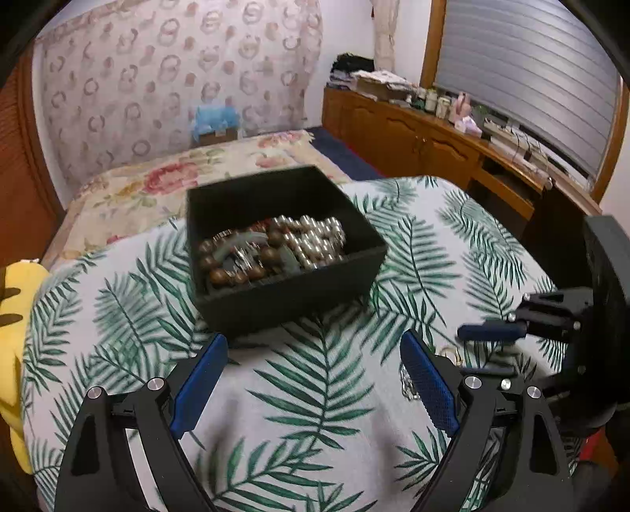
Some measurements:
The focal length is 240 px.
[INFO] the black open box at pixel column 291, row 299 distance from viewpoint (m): 0.153
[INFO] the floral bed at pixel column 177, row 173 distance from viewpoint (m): 0.894
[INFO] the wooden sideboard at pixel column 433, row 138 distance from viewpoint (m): 1.136
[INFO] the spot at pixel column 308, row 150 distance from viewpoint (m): 1.111
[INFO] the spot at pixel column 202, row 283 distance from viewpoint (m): 0.147
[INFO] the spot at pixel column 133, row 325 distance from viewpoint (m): 0.156
